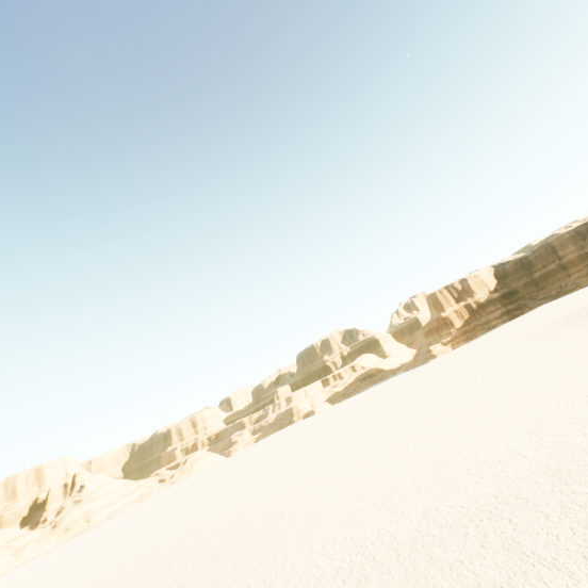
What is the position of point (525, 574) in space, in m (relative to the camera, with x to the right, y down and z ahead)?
(4.25, 5.13, 6.29)

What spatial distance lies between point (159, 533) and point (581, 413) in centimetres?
3307

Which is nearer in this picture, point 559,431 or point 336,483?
point 559,431

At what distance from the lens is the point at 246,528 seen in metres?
18.4

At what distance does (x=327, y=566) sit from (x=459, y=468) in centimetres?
571

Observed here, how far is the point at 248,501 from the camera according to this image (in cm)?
2526

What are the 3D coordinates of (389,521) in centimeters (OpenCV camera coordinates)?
(308, 727, 1108)

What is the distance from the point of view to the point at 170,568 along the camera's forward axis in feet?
59.7

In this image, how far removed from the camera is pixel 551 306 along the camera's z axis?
63157mm

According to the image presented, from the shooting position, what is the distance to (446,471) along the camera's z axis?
12.7m

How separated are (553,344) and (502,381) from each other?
8285 mm

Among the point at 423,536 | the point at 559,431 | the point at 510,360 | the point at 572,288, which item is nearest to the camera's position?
the point at 423,536

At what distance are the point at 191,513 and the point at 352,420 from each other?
67.4 ft

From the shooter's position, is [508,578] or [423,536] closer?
[508,578]

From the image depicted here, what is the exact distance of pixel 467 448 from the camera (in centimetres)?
1392

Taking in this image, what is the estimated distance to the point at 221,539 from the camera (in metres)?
18.8

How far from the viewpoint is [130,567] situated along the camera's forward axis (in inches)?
907

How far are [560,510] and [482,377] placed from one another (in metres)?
23.1

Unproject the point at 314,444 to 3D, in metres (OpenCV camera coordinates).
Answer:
(2.36, 16.47, 37.87)

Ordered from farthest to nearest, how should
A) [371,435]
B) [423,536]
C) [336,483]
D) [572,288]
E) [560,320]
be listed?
[572,288] → [560,320] → [371,435] → [336,483] → [423,536]

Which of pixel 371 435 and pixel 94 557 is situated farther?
pixel 94 557

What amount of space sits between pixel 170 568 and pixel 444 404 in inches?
769

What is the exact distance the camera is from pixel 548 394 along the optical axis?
613 inches
